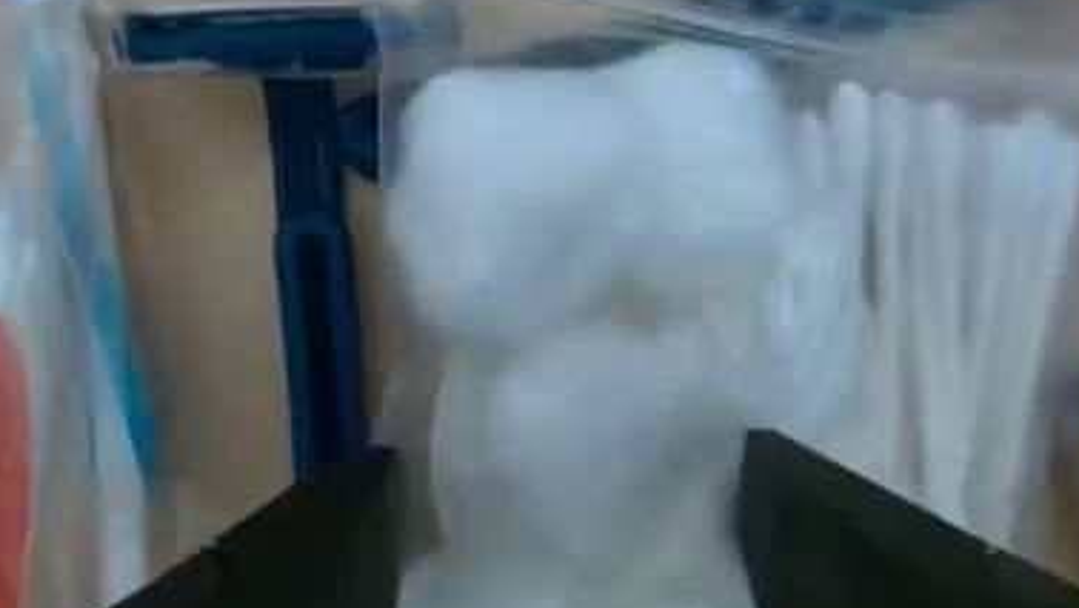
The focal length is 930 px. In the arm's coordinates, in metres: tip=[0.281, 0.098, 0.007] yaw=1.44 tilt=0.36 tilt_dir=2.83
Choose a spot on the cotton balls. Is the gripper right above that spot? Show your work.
Cotton balls: pixel (560, 349)
Going straight down, the gripper lands at: (567, 460)
Gap right in the image: about -0.002 m
Gap up in the image: about 0.014 m
Image right, in the arm's axes = (cos(yaw), sin(yaw)) = (cos(1.44), sin(1.44)) = (0.130, 0.991)
Image up, in the arm's axes = (-sin(yaw), cos(yaw)) = (-0.991, 0.130)
Move = gap right * image right + gap up * image up = -0.002 * (0.130, 0.991) + 0.014 * (-0.991, 0.130) = (-0.014, 0.000) m
Target = tip + move = (0.281, 0.098) + (-0.014, 0.000) = (0.267, 0.098) m
Length of the move = sqrt((-0.014)^2 + 0.000^2) = 0.014 m
Lined up (within 0.02 m)? 0.014 < 0.02, so yes
